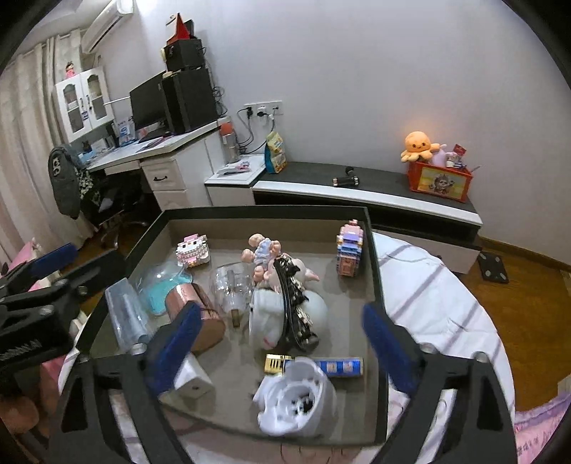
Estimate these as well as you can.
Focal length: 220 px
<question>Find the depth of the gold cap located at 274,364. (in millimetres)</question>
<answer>around 155 mm</answer>
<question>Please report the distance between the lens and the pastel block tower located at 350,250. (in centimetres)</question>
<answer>around 20.6 cm</answer>
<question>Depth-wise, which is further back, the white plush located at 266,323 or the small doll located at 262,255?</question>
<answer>the small doll</answer>
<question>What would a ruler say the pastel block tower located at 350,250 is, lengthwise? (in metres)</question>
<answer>around 0.058 m</answer>
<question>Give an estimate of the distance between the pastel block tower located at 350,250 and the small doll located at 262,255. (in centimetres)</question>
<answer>around 8.8 cm</answer>
